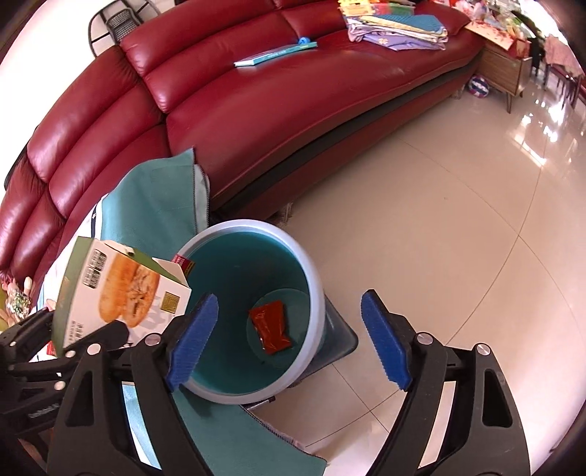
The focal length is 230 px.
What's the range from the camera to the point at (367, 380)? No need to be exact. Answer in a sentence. The point at (367, 380) is at a depth of 49 cm.
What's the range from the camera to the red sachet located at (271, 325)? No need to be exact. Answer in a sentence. The red sachet located at (271, 325) is at a depth of 47 cm.
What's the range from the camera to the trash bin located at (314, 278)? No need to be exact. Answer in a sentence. The trash bin located at (314, 278) is at a depth of 23 cm.
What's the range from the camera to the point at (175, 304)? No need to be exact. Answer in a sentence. The point at (175, 304) is at a depth of 15 cm.
